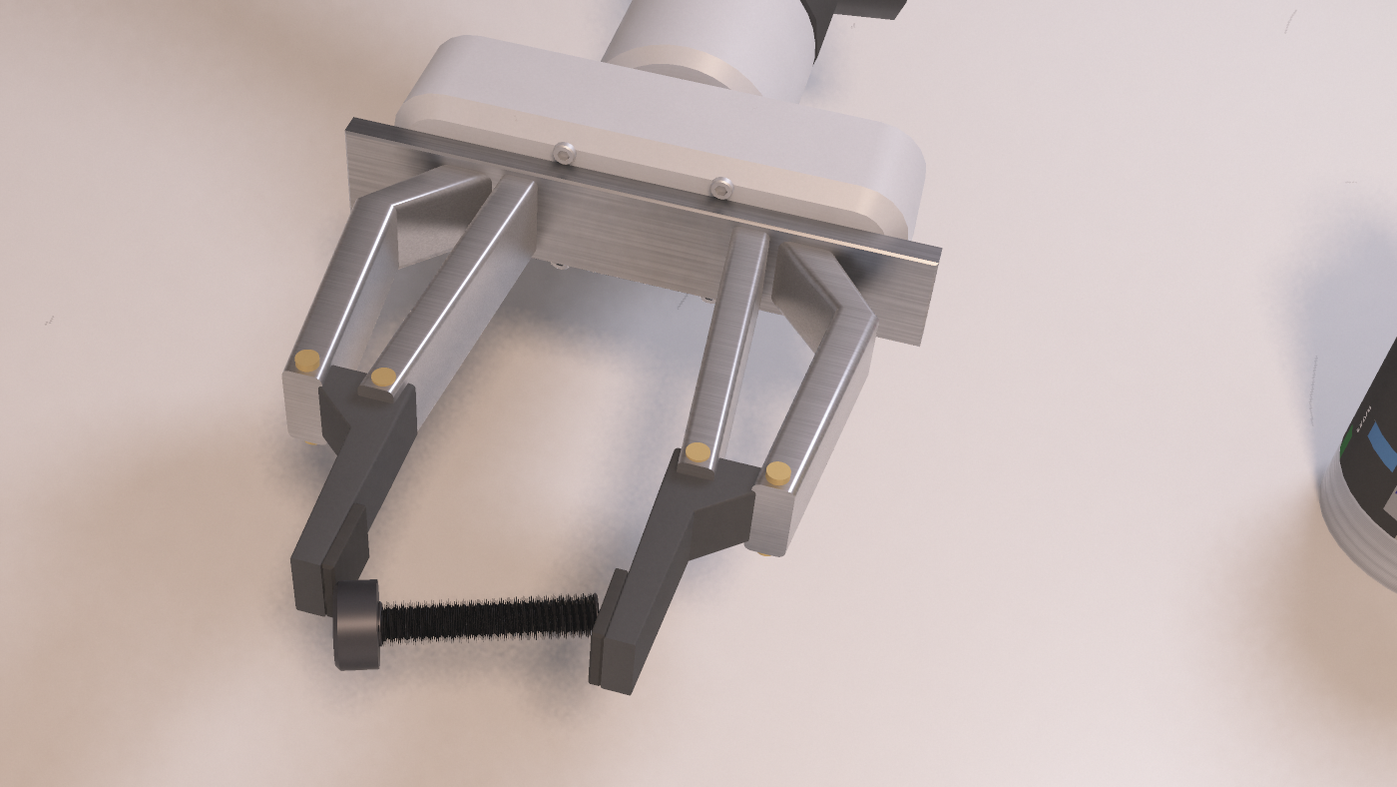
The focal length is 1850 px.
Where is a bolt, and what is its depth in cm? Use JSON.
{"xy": [377, 625], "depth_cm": 31.0}
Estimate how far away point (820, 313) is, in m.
0.374
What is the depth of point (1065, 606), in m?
0.452
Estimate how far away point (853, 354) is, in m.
0.358
